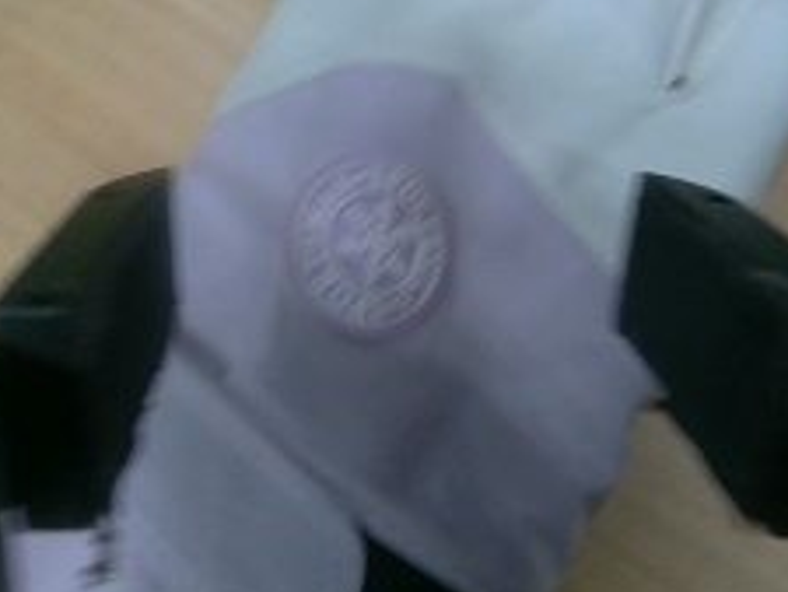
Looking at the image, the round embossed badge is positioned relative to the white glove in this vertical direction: down.
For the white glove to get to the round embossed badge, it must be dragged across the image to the left.
